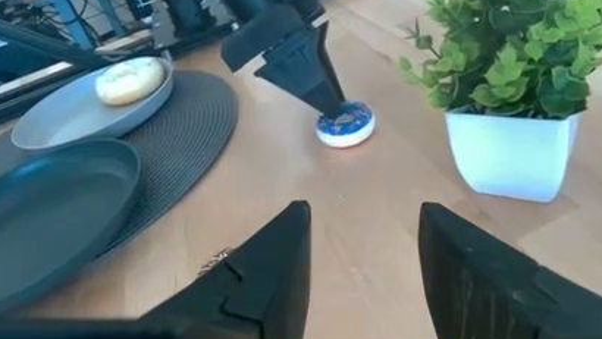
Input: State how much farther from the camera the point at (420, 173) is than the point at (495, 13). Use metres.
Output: 0.106m.
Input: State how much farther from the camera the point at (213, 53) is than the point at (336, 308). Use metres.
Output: 0.366m.
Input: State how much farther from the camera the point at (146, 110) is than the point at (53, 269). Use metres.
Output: 0.195m.
